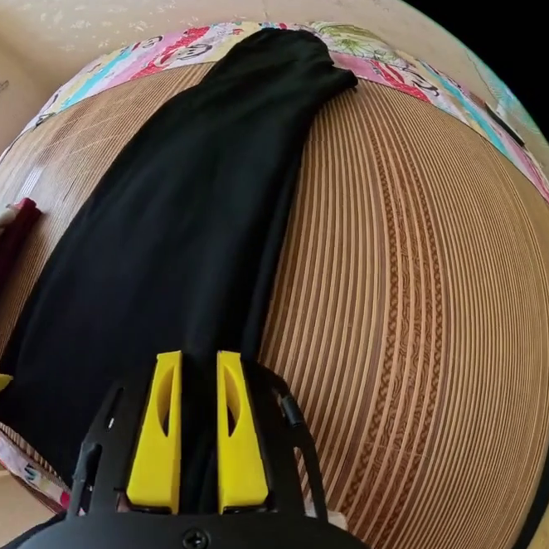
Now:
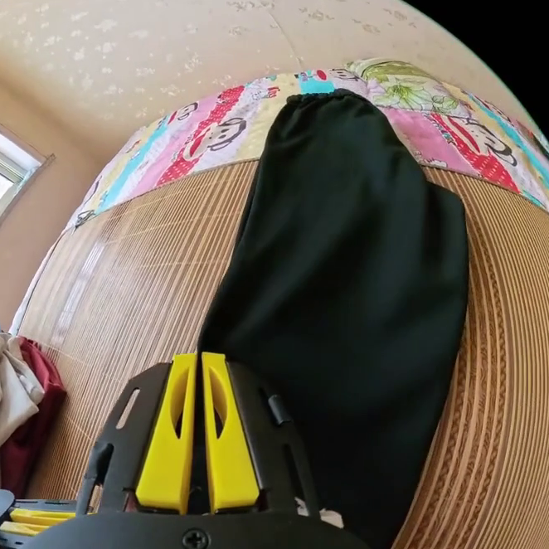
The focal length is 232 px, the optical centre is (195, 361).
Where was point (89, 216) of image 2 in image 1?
[50, 116]
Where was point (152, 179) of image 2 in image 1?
[122, 79]
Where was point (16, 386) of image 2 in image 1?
out of view
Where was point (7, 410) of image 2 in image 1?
out of view
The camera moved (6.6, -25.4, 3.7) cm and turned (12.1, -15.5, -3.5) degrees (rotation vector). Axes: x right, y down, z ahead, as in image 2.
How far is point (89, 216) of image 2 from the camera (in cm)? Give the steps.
In image 1: (50, 116)
Lens distortion: too large to triangulate
Estimated depth ≈ 66.1 cm
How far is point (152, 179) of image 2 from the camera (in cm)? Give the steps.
In image 1: (122, 79)
Lens distortion: too large to triangulate
Estimated depth ≈ 49.6 cm
